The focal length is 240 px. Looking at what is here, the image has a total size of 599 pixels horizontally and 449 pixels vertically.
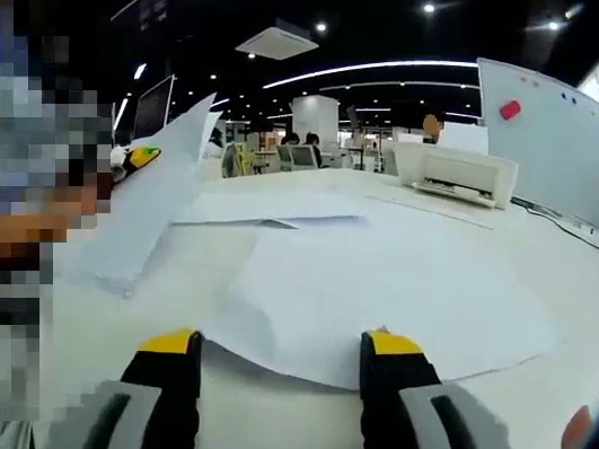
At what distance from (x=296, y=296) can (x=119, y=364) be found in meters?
0.122

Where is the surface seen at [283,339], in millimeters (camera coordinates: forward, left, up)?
(118, 8, -62)

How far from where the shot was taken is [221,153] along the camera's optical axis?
254.3cm

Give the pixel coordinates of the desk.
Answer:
(549, 246)

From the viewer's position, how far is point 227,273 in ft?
0.597

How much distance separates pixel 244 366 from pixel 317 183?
59.9 cm

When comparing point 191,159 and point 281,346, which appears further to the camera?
point 191,159

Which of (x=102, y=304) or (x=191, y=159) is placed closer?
(x=102, y=304)

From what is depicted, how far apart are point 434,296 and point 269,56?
4.171 meters

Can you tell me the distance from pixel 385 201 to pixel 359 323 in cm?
38.4

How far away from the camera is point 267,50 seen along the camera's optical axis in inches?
115.26

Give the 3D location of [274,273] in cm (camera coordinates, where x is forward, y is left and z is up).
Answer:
(18.7, 2.0, -4.0)

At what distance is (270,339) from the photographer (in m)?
0.117

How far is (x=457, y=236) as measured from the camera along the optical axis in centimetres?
28.6

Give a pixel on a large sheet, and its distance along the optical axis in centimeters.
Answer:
(393, 293), 16.2 centimeters

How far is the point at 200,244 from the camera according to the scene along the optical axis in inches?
9.21

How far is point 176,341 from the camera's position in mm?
82

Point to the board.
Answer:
(549, 139)

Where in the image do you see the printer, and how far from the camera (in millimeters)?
(458, 174), 603 millimeters

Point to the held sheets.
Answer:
(150, 207)

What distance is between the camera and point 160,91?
667 millimetres
